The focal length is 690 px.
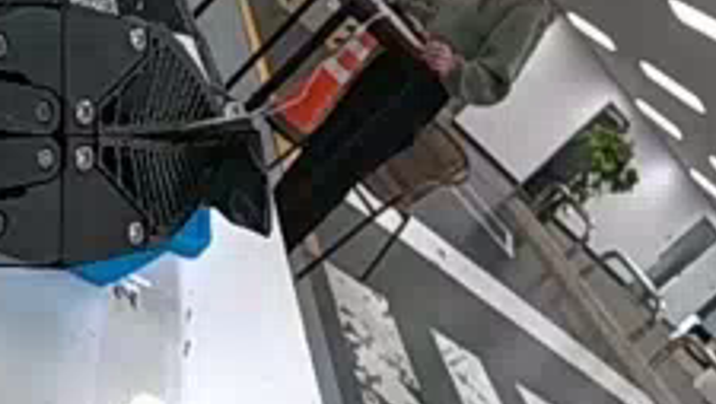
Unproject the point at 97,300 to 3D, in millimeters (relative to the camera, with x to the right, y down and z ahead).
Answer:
(-173, 64, 494)

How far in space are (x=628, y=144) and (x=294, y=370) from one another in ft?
23.595

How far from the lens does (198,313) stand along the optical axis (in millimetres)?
582

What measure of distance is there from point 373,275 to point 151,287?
9.189 ft

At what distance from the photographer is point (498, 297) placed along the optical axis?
4.692 meters

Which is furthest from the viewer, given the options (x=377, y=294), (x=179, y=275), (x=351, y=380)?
(x=377, y=294)

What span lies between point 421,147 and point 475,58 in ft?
2.353

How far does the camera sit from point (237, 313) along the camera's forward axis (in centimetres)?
62.6

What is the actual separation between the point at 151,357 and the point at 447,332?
10.027ft

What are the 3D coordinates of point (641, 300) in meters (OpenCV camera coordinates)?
(3.070, 1.072, 7.317)

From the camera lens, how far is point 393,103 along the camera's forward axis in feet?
6.689

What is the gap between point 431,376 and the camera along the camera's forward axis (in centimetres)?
291.5

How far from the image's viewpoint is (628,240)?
7.469 m

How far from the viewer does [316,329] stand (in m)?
2.473

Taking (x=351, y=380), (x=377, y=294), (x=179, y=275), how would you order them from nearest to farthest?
(x=179, y=275) < (x=351, y=380) < (x=377, y=294)

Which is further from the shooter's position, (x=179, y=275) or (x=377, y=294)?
(x=377, y=294)

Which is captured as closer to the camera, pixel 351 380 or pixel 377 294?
pixel 351 380

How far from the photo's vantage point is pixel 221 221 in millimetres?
727

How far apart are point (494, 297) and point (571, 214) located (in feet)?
9.864

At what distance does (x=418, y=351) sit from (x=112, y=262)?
262.8 centimetres

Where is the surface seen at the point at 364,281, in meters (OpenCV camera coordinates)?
(0.039, 0.349, 3.167)

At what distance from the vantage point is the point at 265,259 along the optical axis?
0.740m
